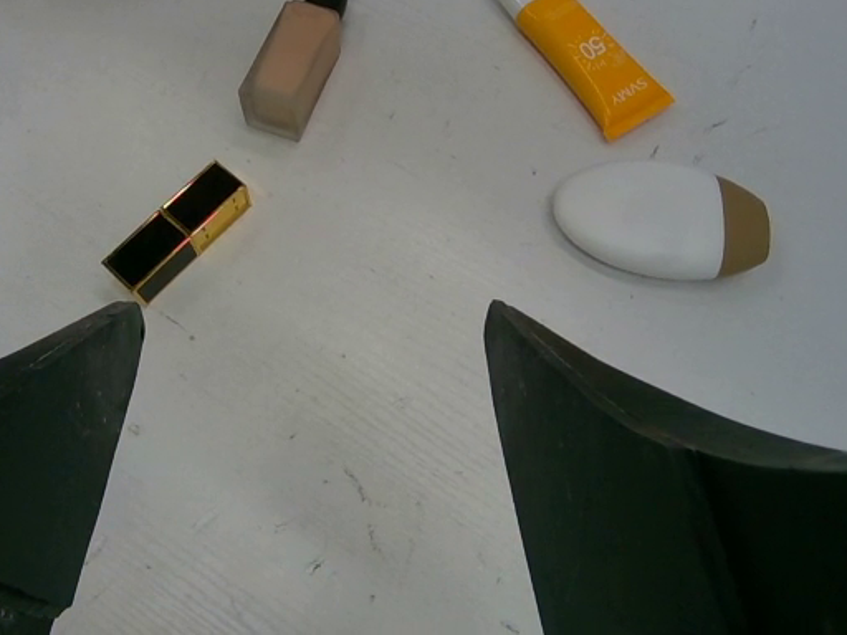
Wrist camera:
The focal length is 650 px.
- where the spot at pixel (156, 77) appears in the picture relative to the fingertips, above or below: above
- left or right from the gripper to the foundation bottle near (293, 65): left
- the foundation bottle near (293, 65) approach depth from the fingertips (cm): 20
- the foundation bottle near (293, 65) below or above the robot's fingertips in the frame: above
